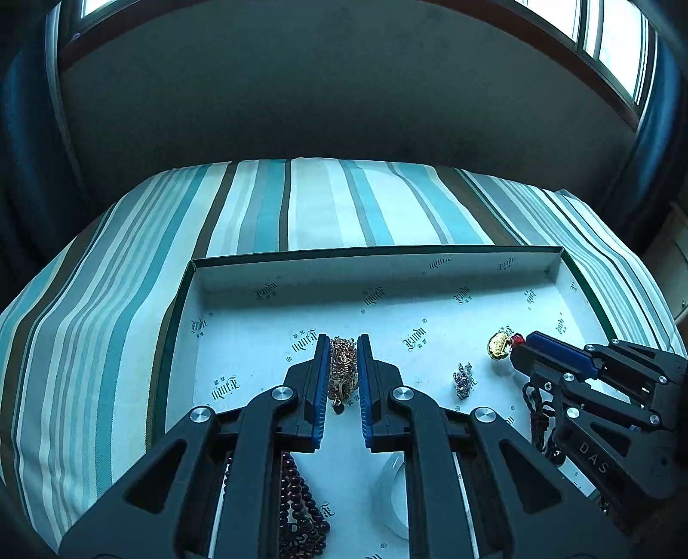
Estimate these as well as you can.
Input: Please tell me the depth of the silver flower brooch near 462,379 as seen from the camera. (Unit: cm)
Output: 14.3 centimeters
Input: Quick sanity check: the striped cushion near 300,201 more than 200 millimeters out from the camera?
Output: Yes
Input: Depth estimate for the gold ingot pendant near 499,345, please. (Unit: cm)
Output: 15.3 centimeters
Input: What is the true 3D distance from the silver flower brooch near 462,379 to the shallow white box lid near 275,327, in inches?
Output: 4.9 inches
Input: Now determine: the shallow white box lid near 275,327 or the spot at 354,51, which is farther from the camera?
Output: The spot at 354,51
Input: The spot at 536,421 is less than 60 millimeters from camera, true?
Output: No
